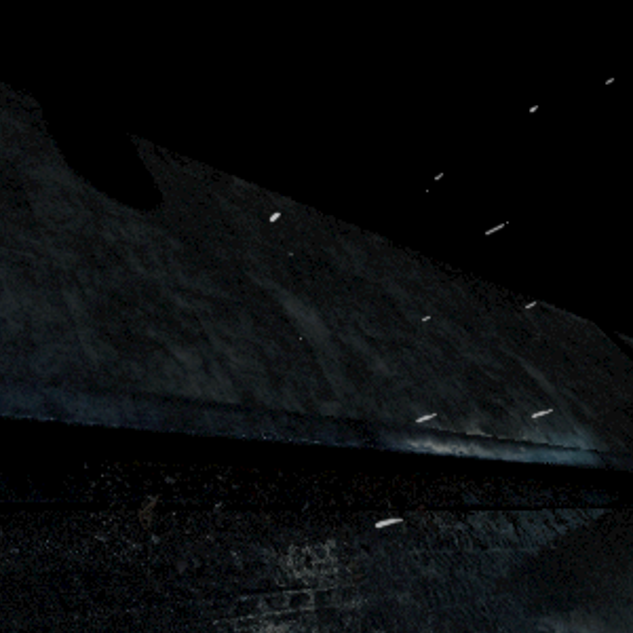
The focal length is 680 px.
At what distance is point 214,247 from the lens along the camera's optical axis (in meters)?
6.71

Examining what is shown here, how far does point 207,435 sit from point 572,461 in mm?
5711

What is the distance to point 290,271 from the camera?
24.7 feet

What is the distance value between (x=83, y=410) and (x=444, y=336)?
20.3ft

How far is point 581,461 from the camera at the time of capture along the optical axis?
8.82m

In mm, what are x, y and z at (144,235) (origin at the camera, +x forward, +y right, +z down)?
(5962, -1549, -711)

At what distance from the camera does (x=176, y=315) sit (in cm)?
528

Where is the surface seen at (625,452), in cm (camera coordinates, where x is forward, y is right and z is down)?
(1042, 424, 201)

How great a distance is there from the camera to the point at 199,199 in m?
7.41

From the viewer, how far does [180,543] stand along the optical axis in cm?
385

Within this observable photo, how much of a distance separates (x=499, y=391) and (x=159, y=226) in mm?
4862

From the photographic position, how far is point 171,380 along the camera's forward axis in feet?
15.0

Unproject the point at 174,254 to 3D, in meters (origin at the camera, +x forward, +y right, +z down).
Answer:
(6.05, -1.30, -0.55)

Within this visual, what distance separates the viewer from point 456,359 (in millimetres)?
8814

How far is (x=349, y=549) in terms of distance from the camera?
492 cm

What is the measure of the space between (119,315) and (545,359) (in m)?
8.40

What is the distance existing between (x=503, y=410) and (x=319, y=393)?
343 centimetres
